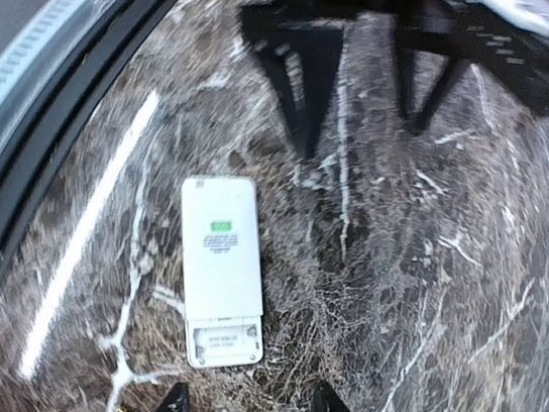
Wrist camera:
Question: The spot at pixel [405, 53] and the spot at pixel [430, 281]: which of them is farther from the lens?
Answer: spot at pixel [430, 281]

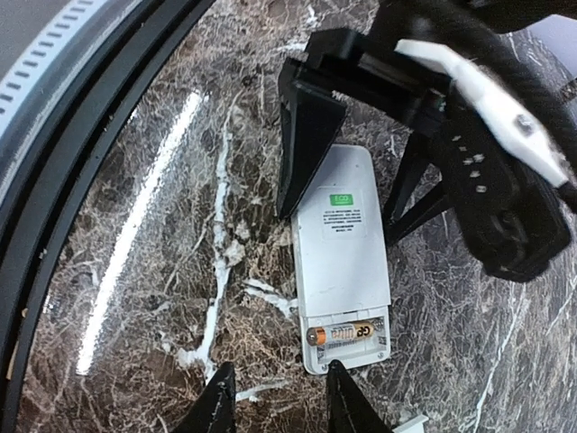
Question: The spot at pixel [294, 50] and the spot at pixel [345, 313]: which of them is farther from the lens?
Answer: spot at pixel [294, 50]

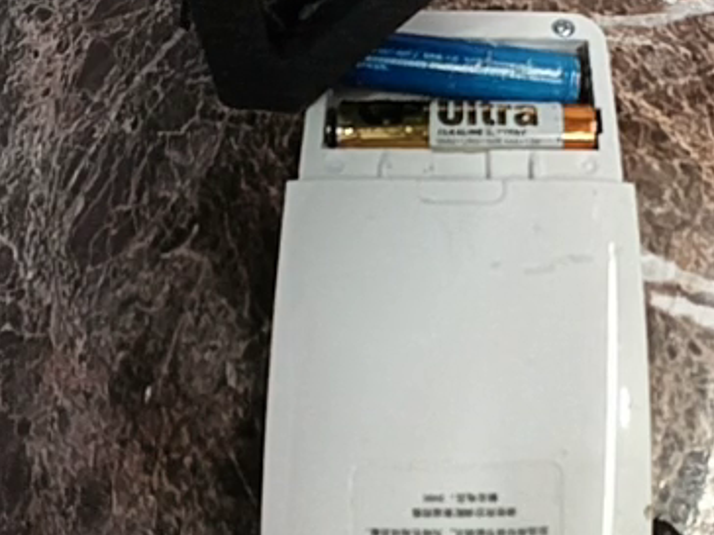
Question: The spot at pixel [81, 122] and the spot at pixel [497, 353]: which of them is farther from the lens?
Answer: spot at pixel [81, 122]

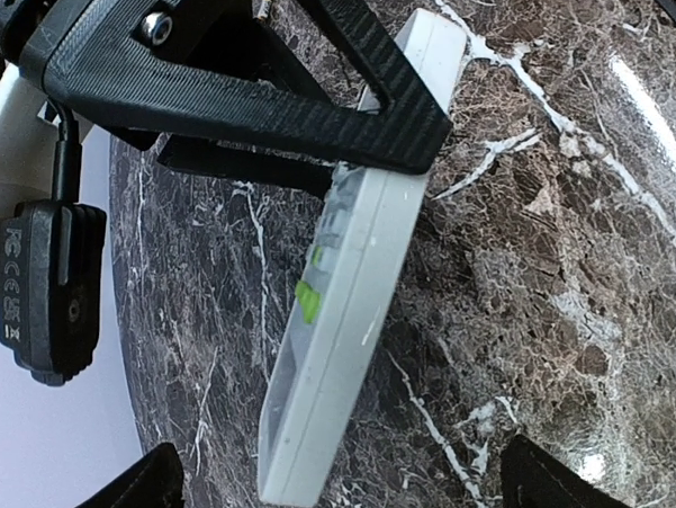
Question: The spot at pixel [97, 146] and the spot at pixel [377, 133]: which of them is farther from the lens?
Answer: spot at pixel [97, 146]

